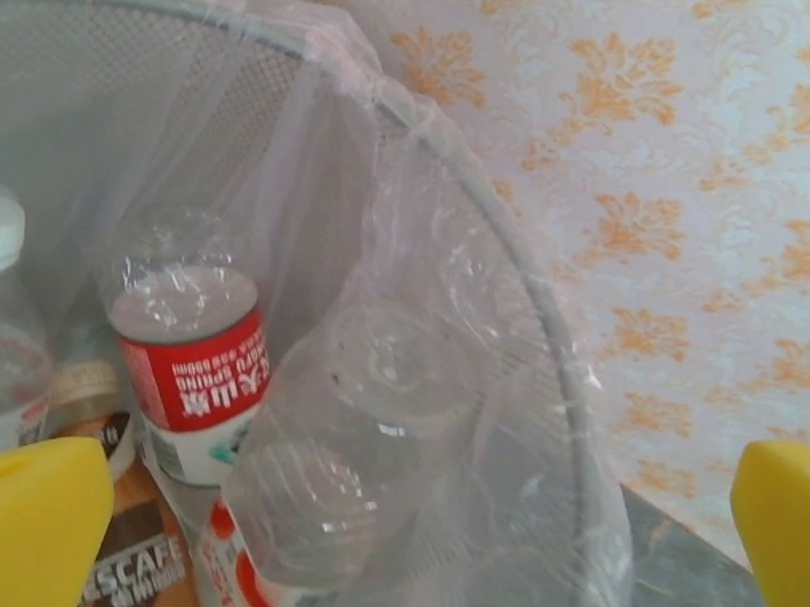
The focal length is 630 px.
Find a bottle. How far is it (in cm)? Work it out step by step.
Location: (176, 289)
Edge pixels: (127, 365), (261, 322)
Apparent size = sqrt((261 - 127)**2 + (365 - 322)**2) = 141 px
True size ~ 6.0 cm
Depth = focal length * true size / apparent size = 630 * 6.0 / 141 = 26.8 cm
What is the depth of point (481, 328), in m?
0.22
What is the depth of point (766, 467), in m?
0.09
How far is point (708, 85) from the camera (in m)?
0.28
